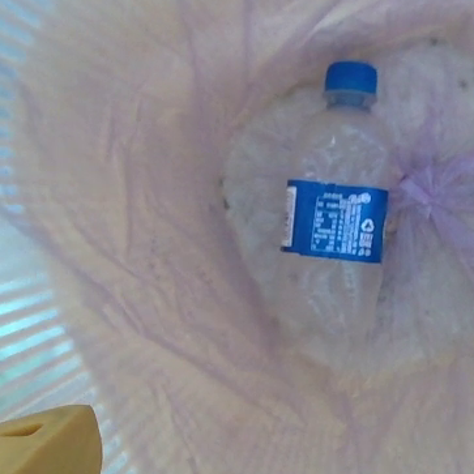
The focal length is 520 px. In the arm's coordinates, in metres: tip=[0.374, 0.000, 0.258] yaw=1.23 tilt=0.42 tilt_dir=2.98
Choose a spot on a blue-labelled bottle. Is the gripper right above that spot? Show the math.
Blue-labelled bottle: at (331, 227)
Where the gripper would land: (328, 278)
Gap right in the picture ~ 0.002 m
Gap up in the picture ~ 0.033 m
Picture right, in the arm's axes = (cos(yaw), sin(yaw)) = (cos(1.23), sin(1.23)) = (0.334, 0.942)
Picture up, in the arm's axes = (-sin(yaw), cos(yaw)) = (-0.942, 0.334)
Move = gap right * picture right + gap up * picture up = 0.002 * (0.334, 0.942) + 0.033 * (-0.942, 0.334) = (-0.030, 0.013) m
Target = tip + move = (0.374, 0.000) + (-0.030, 0.013) = (0.344, 0.013) m
Length of the move = sqrt((-0.030)**2 + 0.013**2) = 0.033 m
Lined up (within 0.02 m)? 0.033 >= 0.02, so no
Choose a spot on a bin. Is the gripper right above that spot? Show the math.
Bin: at (76, 193)
Where the gripper would land: (328, 278)
Gap right in the picture ~ -0.083 m
Gap up in the picture ~ 0.047 m
Picture right, in the arm's axes = (cos(yaw), sin(yaw)) = (cos(1.23), sin(1.23)) = (0.334, 0.942)
Picture up, in the arm's axes = (-sin(yaw), cos(yaw)) = (-0.942, 0.334)
Move = gap right * picture right + gap up * picture up = -0.083 * (0.334, 0.942) + 0.047 * (-0.942, 0.334) = (-0.072, -0.062) m
Target = tip + move = (0.374, 0.000) + (-0.072, -0.062) = (0.302, -0.062) m
Length of the move = sqrt((-0.072)**2 + (-0.062)**2) = 0.095 m
Lined up (within 0.02 m)? 0.095 >= 0.02, so no
